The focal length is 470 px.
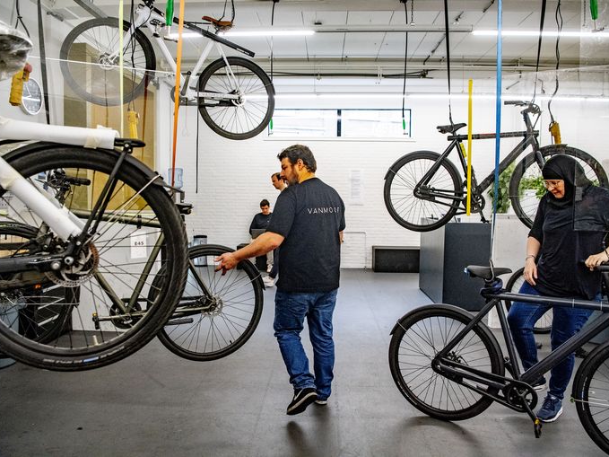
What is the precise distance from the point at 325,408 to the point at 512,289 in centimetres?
259

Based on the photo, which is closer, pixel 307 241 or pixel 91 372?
pixel 307 241

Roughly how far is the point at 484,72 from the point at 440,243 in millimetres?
4378

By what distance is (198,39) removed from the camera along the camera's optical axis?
23.7 ft

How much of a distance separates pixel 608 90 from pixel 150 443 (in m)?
3.31

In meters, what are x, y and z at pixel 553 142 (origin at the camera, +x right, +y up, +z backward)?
(1.93, 0.66, -3.67)

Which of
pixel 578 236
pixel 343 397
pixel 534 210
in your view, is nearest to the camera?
pixel 578 236

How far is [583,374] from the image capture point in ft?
7.61

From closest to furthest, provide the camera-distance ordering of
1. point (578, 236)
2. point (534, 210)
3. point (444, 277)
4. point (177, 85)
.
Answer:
point (177, 85), point (578, 236), point (534, 210), point (444, 277)

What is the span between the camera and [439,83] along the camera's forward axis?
910 centimetres

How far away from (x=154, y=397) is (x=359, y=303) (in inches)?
133

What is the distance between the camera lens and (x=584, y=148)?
3056 mm

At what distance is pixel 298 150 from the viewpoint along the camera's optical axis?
9.38 ft

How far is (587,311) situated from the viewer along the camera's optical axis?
267cm

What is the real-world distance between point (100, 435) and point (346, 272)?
6556 mm

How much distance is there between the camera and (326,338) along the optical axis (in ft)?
9.56

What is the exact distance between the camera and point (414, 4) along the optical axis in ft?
18.1

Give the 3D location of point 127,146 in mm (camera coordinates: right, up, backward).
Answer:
(-541, 250, -1443)

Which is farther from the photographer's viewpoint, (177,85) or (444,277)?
(444,277)

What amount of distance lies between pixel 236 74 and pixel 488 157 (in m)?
6.23

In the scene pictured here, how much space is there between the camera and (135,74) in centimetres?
340

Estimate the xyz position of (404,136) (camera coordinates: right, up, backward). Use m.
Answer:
(1.94, 1.78, -9.23)

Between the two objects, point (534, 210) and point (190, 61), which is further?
point (190, 61)
